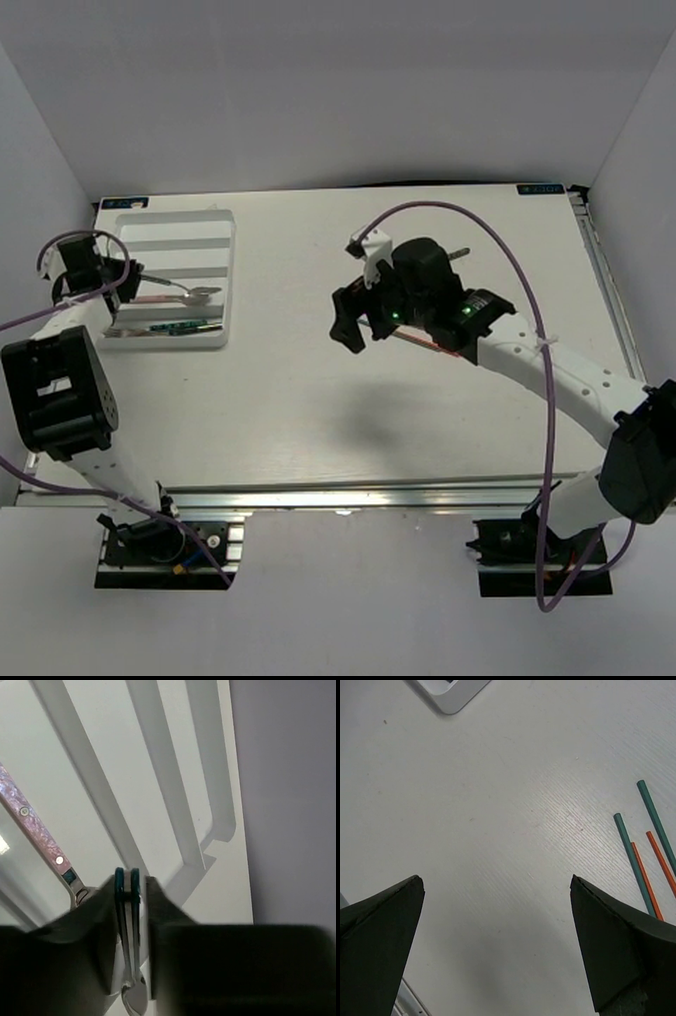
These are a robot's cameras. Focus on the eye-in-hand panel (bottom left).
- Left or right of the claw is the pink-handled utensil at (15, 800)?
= left
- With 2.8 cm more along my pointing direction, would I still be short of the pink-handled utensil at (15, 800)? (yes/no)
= Yes.
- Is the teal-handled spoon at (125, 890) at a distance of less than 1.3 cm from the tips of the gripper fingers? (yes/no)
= No.
